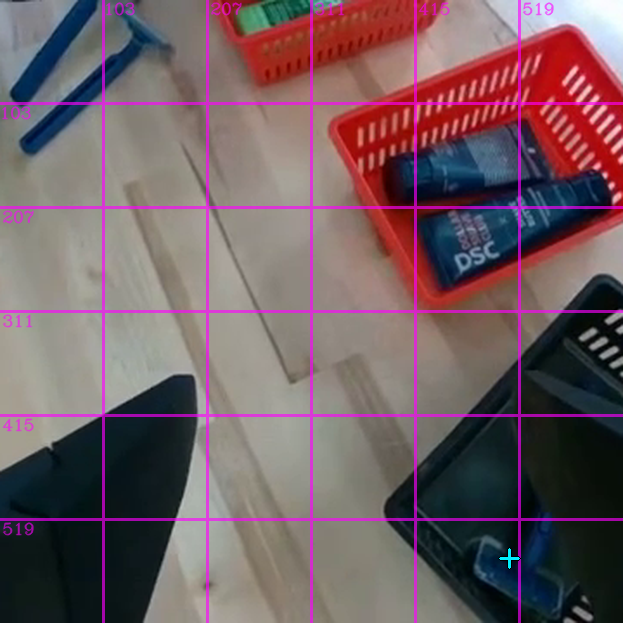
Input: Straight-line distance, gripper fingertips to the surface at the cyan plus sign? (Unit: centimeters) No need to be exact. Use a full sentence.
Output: From the fingertips, the distance to the surface at the cyan plus sign comes to 21 cm.
